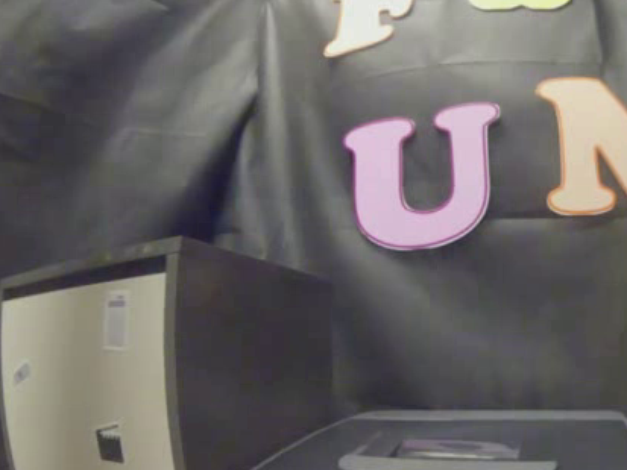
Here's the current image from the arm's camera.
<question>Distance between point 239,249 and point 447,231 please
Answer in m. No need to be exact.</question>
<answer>around 0.42 meters</answer>
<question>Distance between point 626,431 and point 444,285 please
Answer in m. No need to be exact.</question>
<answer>around 0.44 meters</answer>
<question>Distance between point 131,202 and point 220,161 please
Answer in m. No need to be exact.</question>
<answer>around 0.22 meters</answer>
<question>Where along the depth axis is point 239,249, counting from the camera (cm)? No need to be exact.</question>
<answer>around 101 centimeters</answer>
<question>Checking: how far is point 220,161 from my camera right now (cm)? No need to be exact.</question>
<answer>around 104 centimeters</answer>
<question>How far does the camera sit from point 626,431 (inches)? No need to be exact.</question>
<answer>around 16 inches</answer>
